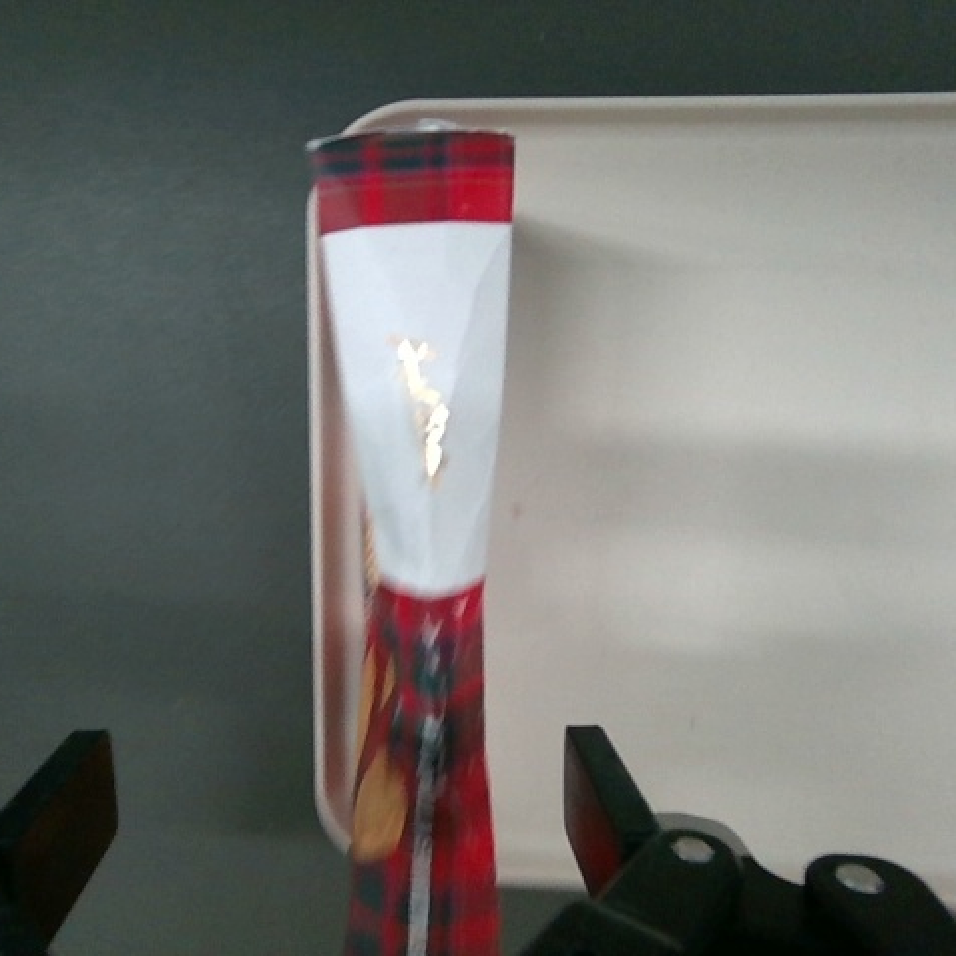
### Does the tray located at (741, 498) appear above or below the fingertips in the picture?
Above

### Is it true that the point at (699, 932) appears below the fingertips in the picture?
Yes

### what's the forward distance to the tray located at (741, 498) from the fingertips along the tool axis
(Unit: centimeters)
Approximately 10.0 cm

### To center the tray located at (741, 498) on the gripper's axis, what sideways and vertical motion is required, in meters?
0.130 m to the right, 0.033 m up

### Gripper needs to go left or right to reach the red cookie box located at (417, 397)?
Right

